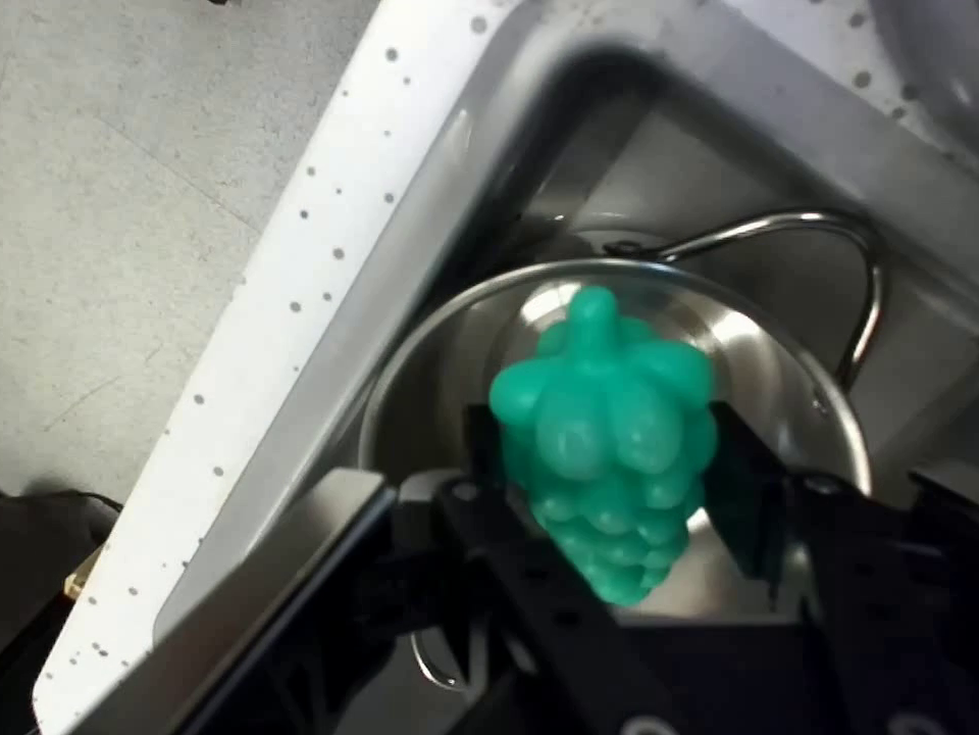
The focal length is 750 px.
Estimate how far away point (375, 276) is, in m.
0.19
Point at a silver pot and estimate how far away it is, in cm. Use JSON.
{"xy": [478, 333], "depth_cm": 19.1}
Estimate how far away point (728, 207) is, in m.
0.19
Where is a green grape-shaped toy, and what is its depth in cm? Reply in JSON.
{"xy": [601, 404], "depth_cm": 14.3}
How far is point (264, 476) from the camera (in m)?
0.22
